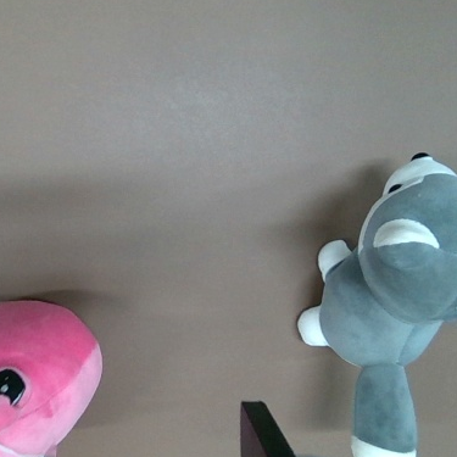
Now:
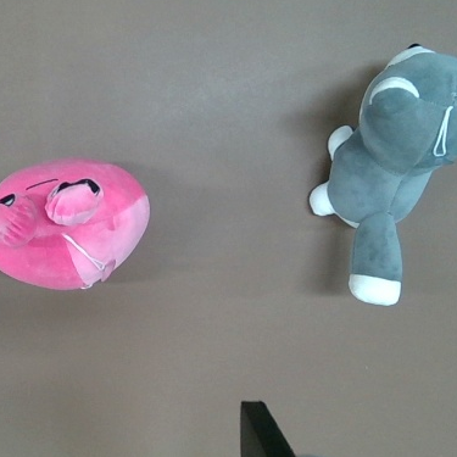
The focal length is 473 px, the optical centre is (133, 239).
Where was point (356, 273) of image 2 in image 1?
[360, 438]
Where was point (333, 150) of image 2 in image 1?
[325, 270]
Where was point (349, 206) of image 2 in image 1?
[347, 348]
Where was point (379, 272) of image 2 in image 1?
[390, 444]
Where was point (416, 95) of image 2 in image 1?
[435, 246]
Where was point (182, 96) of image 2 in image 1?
[138, 210]
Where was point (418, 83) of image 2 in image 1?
[437, 229]
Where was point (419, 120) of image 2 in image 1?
[440, 274]
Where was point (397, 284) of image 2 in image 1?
[413, 454]
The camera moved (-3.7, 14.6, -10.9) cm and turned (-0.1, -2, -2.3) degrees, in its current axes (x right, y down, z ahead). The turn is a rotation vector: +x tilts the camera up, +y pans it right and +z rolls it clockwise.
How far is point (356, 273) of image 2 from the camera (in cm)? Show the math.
Same point in image 1: (360, 438)
Lens distortion: small
Without the rotation = (360, 438) rotated by (0.1, 2, 2.3) degrees = (372, 450)
Disparity in y = 450 - 273 = 177 px
Pixels from centre = 450 - 239 = 211 px
Depth = (focal length × move down - pixels from centre × move ahead) / disparity = (473 × 14.6 - 211 × (-10.9)) / 177 = (6905.8 - (-2299.9)) / 177 = 9205.7 / 177 = 52.0 cm
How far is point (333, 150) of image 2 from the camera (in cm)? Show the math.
Same point in image 1: (325, 270)
Lens distortion: small
Without the rotation = (325, 270) rotated by (0.1, 2, 2.3) degrees = (343, 278)
Disparity in y = 278 - 150 = 128 px
Pixels from centre = 278 - 239 = 39 px
Depth = (focal length × move down - pixels from centre × move ahead) / disparity = (473 × 14.6 - 39 × (-10.9)) / 128 = (6905.8 - (-425.1)) / 128 = 7330.9 / 128 = 57.3 cm
